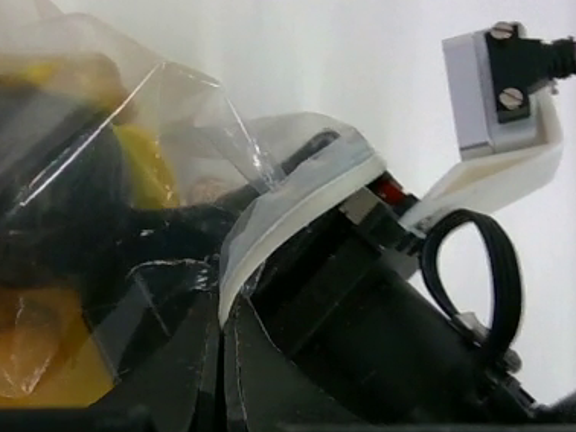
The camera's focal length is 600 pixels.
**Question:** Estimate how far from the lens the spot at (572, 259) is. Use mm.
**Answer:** 556 mm

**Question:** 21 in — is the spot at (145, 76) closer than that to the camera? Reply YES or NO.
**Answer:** YES

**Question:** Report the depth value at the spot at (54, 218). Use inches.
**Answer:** 8.4 in

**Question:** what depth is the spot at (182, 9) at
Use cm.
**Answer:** 29.7 cm

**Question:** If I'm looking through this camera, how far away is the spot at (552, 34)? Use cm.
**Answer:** 56.2 cm

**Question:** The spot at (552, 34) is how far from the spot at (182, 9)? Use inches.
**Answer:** 15.5 in

